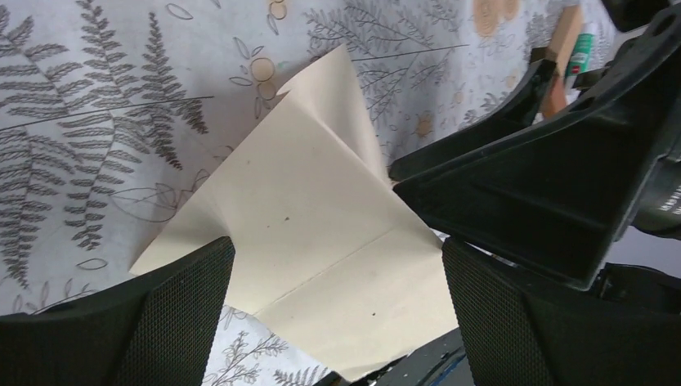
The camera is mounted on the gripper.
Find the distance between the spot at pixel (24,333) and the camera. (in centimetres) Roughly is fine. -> 5 cm
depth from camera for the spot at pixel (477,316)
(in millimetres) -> 111 mm
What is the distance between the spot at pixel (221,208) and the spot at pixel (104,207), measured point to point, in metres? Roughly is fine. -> 0.04 m
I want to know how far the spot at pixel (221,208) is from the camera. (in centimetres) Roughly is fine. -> 14 cm
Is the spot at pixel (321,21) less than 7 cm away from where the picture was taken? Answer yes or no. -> no
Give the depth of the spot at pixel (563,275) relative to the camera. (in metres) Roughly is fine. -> 0.13 m
